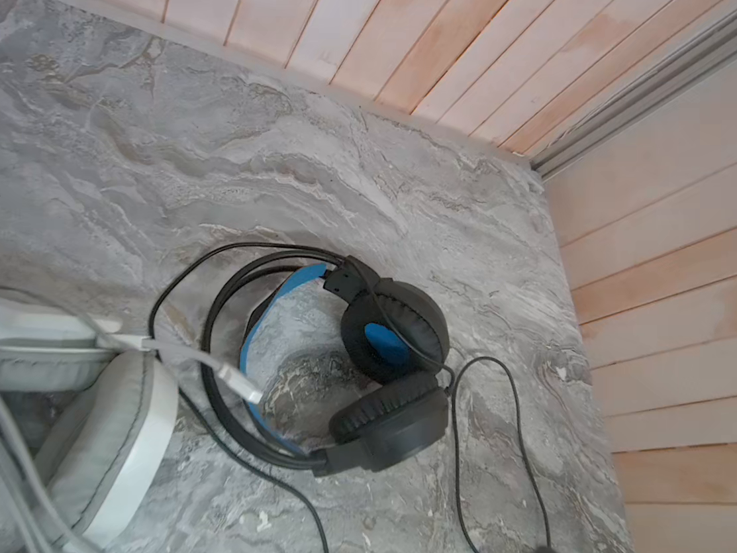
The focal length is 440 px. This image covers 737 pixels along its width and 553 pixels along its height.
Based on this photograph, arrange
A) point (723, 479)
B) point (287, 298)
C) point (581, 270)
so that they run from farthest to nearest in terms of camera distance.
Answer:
point (581, 270) > point (723, 479) > point (287, 298)

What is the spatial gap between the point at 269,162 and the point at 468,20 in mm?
293

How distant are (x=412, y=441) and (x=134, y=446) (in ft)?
0.69

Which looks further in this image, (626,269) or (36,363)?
(626,269)

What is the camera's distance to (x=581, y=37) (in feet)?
2.08

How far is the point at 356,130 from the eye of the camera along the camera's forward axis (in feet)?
1.87

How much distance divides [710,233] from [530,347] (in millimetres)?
268

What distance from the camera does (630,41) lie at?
2.158ft

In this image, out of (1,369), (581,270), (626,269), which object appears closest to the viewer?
(1,369)

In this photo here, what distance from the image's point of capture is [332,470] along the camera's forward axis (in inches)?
13.05

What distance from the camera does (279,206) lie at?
46.2 cm

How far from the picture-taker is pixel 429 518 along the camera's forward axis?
0.44 m

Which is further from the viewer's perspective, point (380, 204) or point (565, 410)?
point (565, 410)

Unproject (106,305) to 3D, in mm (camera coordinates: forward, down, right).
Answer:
(327, 22, -209)

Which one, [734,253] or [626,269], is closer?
[734,253]

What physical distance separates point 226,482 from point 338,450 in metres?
0.10

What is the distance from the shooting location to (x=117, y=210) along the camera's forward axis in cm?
36.0

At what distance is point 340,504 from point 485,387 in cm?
23.8

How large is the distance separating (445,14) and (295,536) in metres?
0.55

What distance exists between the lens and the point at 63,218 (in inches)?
13.02

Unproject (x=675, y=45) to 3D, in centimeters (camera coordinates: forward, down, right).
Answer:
(67.9, -27.7, 39.2)

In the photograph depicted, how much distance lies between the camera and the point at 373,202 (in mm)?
545

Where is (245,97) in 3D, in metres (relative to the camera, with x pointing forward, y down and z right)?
(0.486, -0.179, -0.136)
